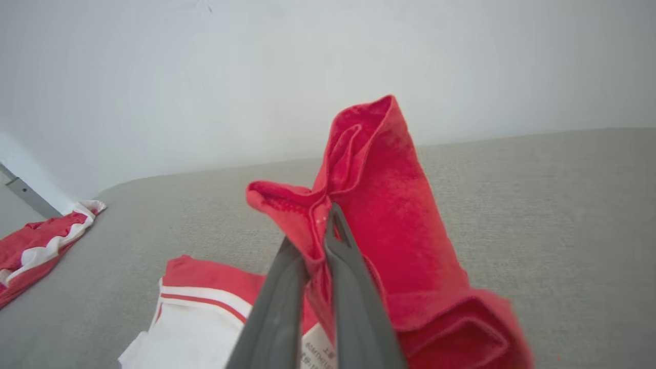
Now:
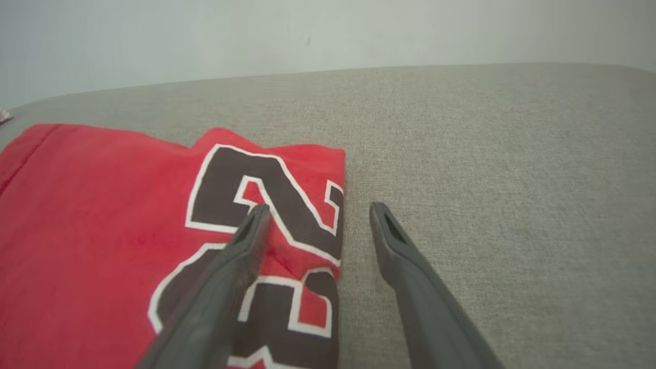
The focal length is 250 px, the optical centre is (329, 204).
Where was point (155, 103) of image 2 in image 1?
[220, 201]
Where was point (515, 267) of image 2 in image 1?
out of view
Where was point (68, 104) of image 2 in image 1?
[151, 195]
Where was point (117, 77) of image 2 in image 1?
[183, 156]
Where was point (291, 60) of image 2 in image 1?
[326, 137]
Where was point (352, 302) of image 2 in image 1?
out of view
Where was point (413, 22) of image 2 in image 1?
[433, 99]
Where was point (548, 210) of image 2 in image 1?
[549, 332]
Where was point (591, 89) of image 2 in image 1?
[606, 178]
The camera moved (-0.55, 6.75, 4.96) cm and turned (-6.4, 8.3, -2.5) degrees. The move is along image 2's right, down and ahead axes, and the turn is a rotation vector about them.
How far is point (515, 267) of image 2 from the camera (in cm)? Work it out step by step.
Same point in image 1: out of view, so can't triangulate
Estimated depth ~ 11.8 cm
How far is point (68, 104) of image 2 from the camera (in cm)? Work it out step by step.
Same point in image 1: (151, 195)
Lens distortion: too large to triangulate
Estimated depth ~ 34.9 cm
